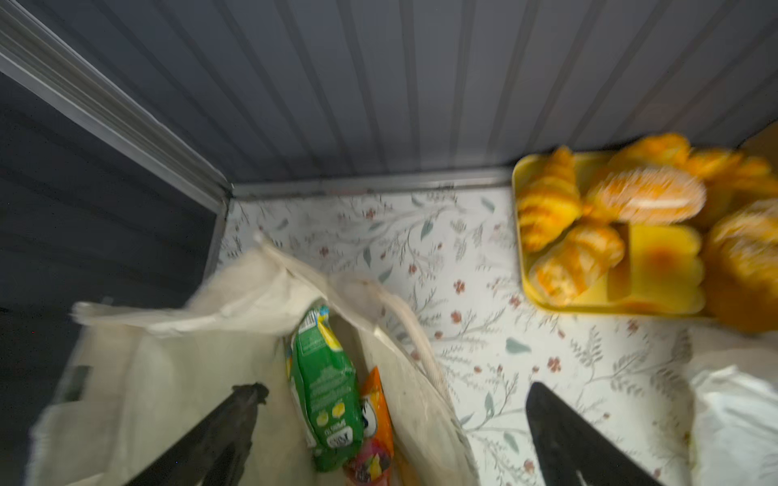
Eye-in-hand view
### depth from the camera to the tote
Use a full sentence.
From the viewpoint of this photo, the tote is 19.6 cm away.

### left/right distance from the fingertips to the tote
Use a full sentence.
The horizontal offset in the image from the tool tip to the tote is 16.7 cm to the left.

